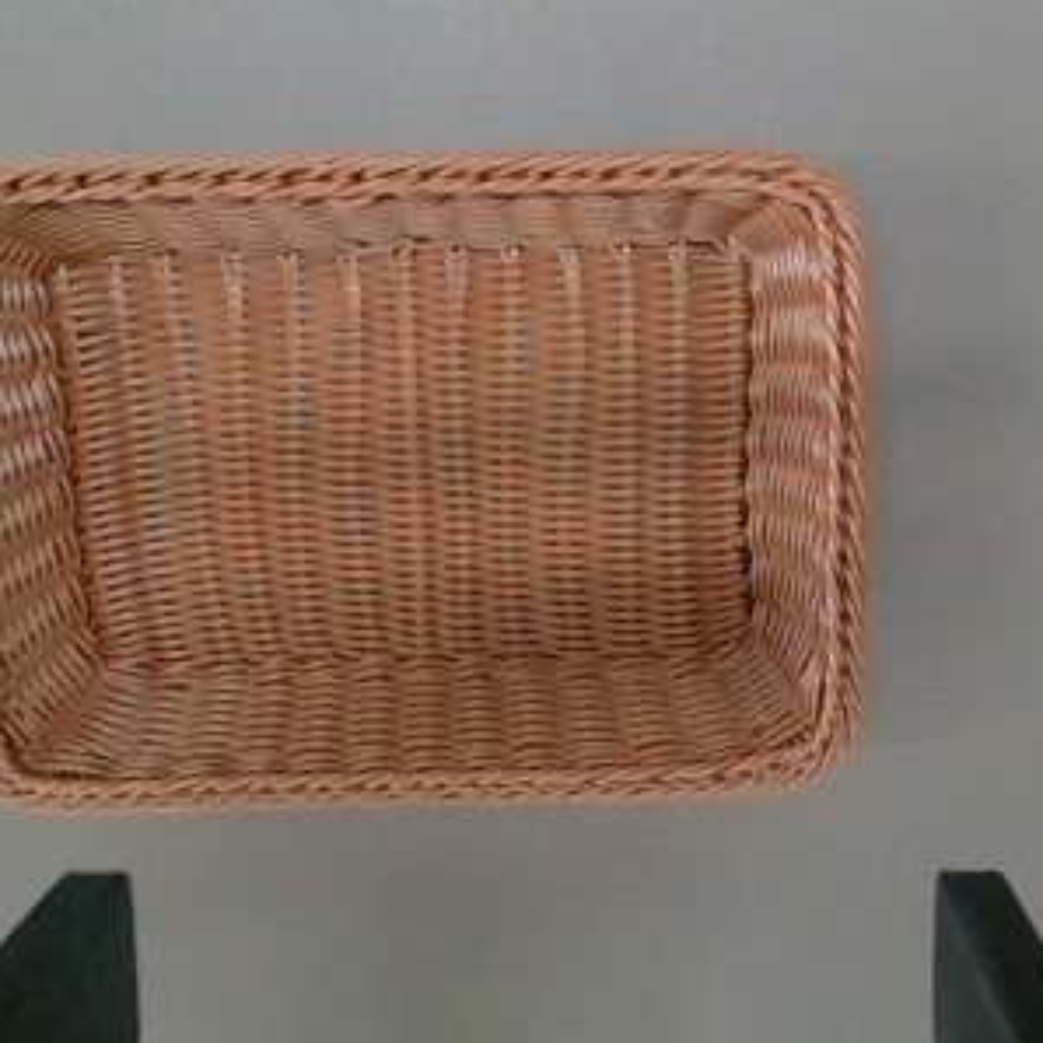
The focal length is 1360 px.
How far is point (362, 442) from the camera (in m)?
0.546
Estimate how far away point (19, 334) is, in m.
0.517
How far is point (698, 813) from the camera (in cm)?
59.6
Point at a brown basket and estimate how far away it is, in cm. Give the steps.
Position in the image: (372, 190)
Edges: (376, 159), (389, 799)
Apparent size = √((389 − 376)² + (799 − 159)²) = 640 px
True size ≈ 23.9 cm
Depth = focal length × true size ÷ apparent size = 1360 × 23.9 ÷ 640 = 50.8 cm
